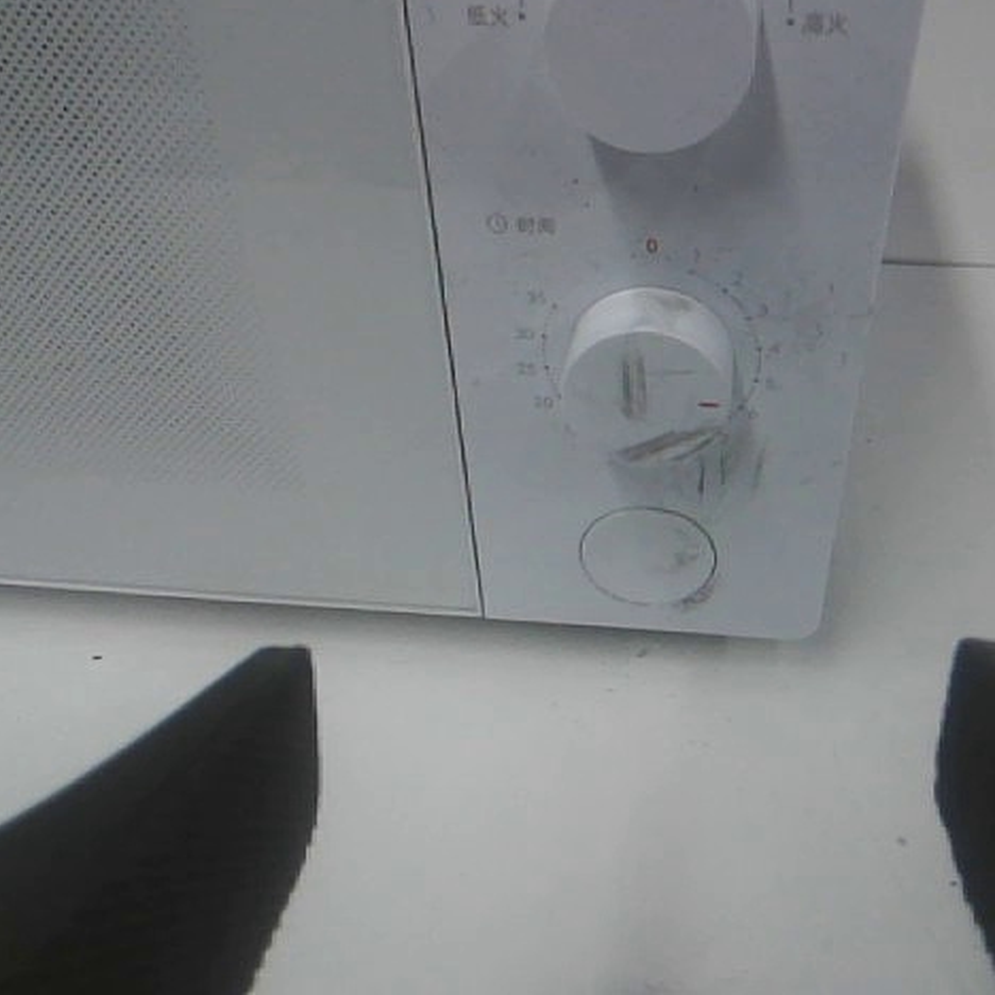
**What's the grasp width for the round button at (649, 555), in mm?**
Just about 35 millimeters.

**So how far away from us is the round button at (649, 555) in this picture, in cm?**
Roughly 27.6 centimeters.

